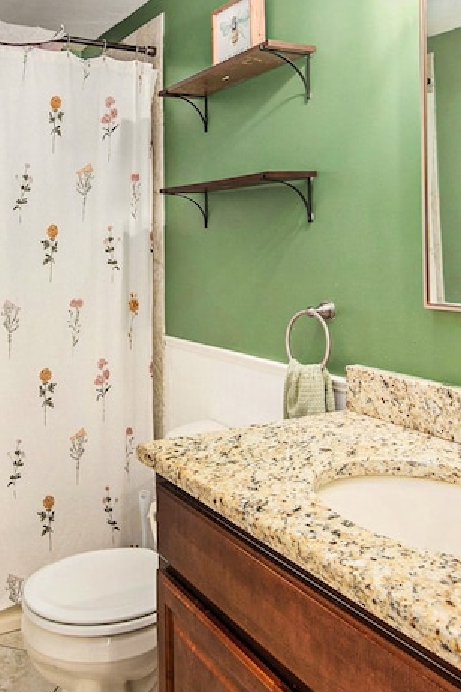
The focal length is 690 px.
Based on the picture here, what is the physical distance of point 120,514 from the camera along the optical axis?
267 cm

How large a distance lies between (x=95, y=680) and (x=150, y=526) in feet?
1.80

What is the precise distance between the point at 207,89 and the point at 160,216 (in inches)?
24.5

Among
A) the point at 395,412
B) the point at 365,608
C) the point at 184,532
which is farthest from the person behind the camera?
the point at 395,412

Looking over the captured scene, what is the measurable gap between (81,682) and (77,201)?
1.46 metres

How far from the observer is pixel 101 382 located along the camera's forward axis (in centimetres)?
255

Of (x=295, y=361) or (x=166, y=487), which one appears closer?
(x=166, y=487)

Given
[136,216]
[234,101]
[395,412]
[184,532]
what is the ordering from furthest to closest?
[136,216] → [234,101] → [395,412] → [184,532]

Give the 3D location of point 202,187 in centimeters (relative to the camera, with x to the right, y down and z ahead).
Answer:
(-9, -49, 206)

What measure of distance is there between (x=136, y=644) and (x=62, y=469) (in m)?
0.85

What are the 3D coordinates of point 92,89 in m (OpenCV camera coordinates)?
(-0.50, -0.93, 2.35)

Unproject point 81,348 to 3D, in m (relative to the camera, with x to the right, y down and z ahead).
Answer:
(-0.54, 0.00, 2.48)

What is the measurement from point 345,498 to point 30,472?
1.49 metres

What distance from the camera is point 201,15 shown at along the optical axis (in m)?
2.17

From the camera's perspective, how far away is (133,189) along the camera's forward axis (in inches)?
99.5

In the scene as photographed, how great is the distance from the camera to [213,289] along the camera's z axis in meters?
2.30

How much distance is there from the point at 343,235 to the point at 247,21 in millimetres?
671

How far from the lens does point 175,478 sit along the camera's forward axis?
126cm

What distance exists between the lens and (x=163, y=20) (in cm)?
240

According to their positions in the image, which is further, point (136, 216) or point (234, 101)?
point (136, 216)

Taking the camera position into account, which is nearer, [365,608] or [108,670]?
[365,608]

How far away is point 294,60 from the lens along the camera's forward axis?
5.84 ft

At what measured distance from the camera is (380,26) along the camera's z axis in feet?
5.06
